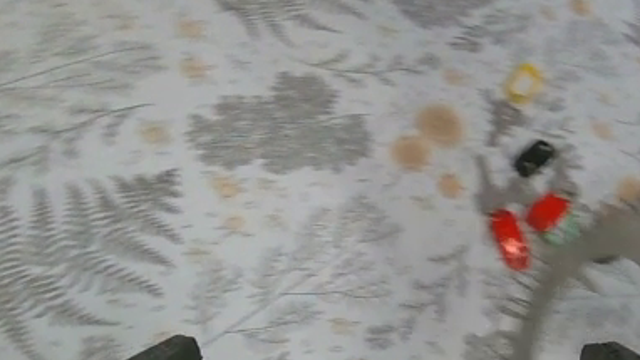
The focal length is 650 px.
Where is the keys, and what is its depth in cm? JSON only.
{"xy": [508, 240], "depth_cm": 48.5}
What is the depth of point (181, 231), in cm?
40.9
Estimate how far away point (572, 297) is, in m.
0.49
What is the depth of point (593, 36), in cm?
62.3
